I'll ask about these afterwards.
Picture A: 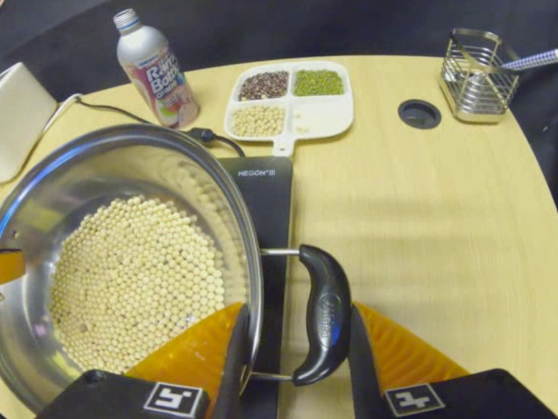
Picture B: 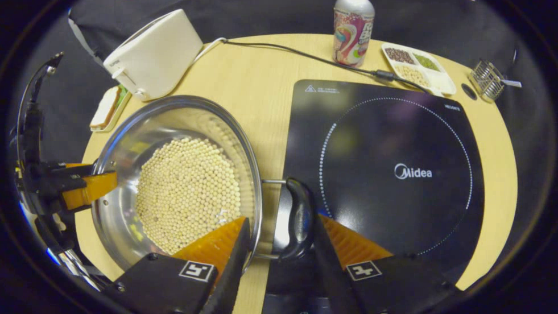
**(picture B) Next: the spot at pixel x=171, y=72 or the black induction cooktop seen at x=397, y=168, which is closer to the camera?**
the black induction cooktop seen at x=397, y=168

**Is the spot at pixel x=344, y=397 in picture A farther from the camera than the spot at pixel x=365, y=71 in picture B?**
no

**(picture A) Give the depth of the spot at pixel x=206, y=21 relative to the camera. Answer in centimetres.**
47.3 cm

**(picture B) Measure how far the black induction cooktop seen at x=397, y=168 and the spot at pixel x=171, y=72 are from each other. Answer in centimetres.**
41.8 cm

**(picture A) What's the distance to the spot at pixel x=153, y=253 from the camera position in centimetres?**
23.1 cm

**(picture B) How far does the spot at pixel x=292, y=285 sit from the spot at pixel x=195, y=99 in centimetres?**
24.0 cm

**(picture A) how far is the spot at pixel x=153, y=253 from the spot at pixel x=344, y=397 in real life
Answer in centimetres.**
19.8 cm

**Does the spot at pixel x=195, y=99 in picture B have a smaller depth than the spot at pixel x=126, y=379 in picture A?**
no

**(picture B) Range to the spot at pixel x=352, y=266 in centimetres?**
6.6 cm

